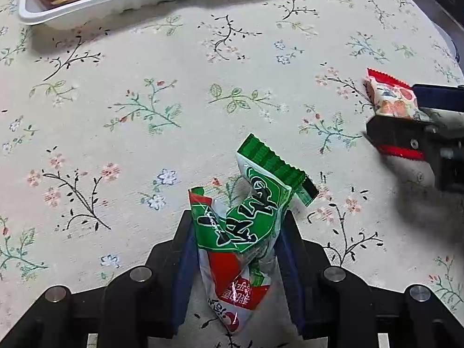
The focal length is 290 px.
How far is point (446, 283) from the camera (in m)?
0.128
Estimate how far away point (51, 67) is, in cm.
16.9
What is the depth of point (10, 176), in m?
0.128
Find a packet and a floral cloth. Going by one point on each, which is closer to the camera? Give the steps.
Packet: pixel (236, 240), depth ≈ 9.9 cm
Floral cloth: pixel (36, 157), depth ≈ 13.7 cm
Comparison: 9.9 < 13.7
Answer: packet
